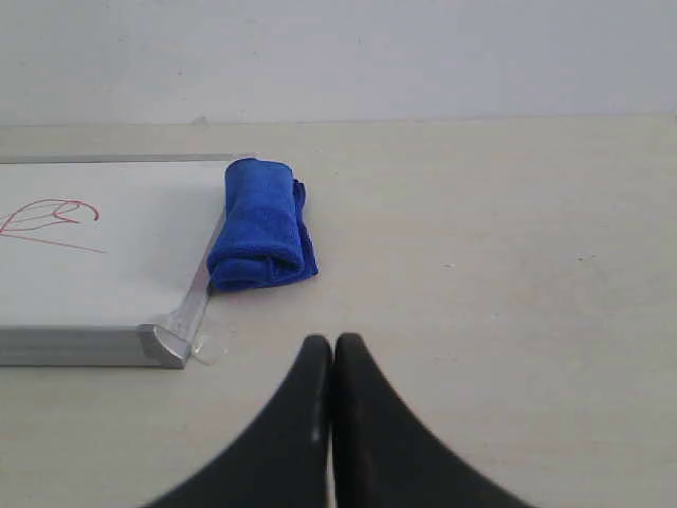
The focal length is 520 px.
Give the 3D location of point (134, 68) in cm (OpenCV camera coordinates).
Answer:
(-24.4, -19.7, 63.4)

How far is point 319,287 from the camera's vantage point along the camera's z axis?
40.6 cm

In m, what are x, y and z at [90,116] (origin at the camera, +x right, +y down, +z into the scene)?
(-0.318, -0.148, 0.677)

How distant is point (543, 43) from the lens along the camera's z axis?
59.2 centimetres

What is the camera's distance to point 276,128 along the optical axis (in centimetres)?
65.4

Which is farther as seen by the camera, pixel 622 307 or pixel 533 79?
pixel 533 79

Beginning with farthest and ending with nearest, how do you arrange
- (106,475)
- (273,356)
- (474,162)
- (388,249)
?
1. (474,162)
2. (388,249)
3. (273,356)
4. (106,475)

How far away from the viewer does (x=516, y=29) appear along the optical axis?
1.916 feet

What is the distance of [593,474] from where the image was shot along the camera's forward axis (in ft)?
0.900

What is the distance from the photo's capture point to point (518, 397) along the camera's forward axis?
1.033 feet

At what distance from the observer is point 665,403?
30.7 cm

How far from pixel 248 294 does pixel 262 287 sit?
1.3 centimetres

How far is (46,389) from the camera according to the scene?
1.110 ft

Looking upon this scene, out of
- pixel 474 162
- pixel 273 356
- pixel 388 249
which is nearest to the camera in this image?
pixel 273 356

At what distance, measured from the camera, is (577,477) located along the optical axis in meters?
0.273

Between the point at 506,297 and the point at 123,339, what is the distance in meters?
0.268

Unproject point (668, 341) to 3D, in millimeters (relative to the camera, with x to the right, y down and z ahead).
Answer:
(217, 72, 345)

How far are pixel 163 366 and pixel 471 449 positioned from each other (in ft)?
0.655

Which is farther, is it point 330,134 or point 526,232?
point 330,134

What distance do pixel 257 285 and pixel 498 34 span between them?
0.405m

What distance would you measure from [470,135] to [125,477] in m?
0.490

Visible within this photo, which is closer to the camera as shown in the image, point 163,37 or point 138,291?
point 138,291

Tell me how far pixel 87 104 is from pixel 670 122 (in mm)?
708
